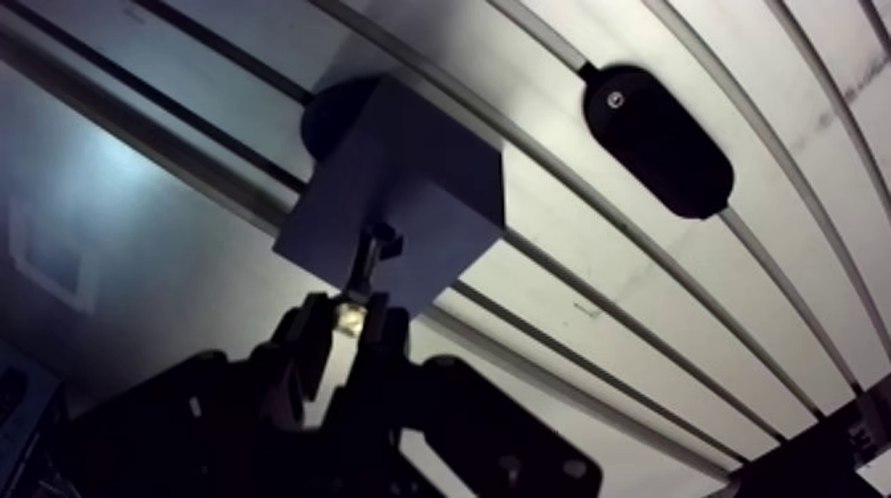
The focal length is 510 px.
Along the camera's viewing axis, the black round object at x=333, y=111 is 0.240 metres out.
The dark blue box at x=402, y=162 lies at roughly 0.190 metres from the camera.
